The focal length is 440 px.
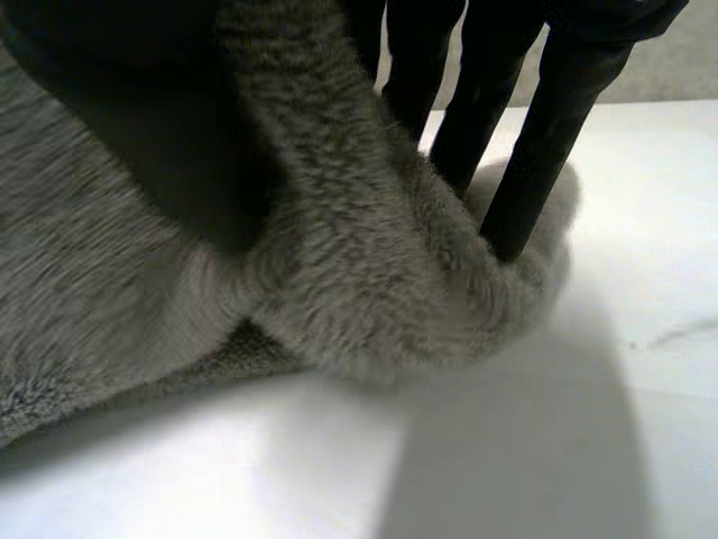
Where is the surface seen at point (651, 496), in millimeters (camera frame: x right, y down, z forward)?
(79, 62, 117)

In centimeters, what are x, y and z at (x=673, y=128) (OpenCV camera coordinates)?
(30.2, -13.0, 41.5)

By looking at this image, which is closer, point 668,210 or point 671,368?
point 671,368

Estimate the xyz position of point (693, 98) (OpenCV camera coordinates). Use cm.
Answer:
(41.6, -20.6, 53.8)

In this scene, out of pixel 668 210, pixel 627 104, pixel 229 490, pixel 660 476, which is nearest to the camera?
pixel 660 476

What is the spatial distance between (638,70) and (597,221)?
41.7 cm

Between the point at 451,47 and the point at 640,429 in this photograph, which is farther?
the point at 451,47

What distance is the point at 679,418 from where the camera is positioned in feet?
0.43

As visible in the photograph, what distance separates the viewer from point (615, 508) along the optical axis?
117 millimetres

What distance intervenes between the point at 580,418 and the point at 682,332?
0.06 m

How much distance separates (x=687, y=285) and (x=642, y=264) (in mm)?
23

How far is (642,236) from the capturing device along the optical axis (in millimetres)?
235

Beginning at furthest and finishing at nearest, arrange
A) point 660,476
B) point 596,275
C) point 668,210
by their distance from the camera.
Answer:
point 668,210 > point 596,275 > point 660,476

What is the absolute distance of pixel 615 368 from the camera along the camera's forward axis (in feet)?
0.51

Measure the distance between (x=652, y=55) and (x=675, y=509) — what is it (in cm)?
59.7

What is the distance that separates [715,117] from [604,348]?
41.7 centimetres

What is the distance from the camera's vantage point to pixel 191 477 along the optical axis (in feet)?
0.49

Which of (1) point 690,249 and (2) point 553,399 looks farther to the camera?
(1) point 690,249

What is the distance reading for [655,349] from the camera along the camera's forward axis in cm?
16.0

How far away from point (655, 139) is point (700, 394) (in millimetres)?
330

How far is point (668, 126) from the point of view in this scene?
0.42m

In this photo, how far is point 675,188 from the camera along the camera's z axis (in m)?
0.29

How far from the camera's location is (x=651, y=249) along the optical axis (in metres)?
0.22
